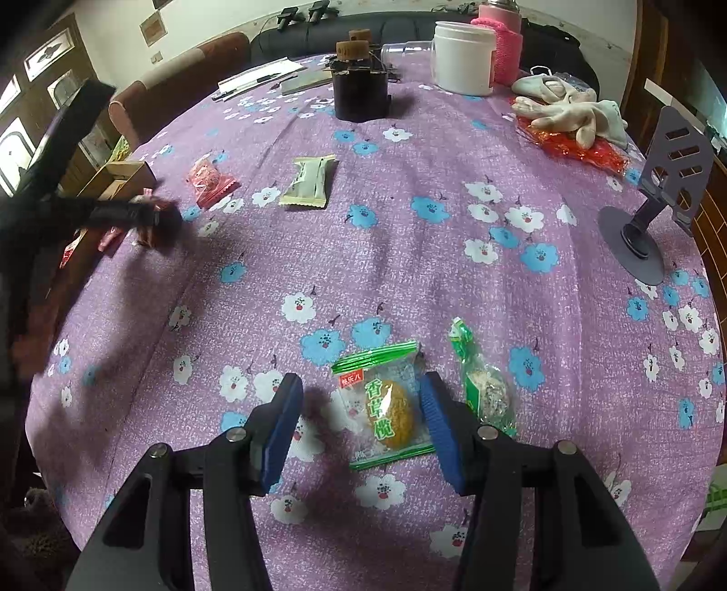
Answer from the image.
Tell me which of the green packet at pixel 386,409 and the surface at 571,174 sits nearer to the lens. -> The green packet at pixel 386,409.
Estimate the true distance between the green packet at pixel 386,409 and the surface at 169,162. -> 41.8 centimetres.
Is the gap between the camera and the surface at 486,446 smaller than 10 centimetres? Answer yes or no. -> Yes.
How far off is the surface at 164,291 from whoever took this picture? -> 17.2 centimetres.
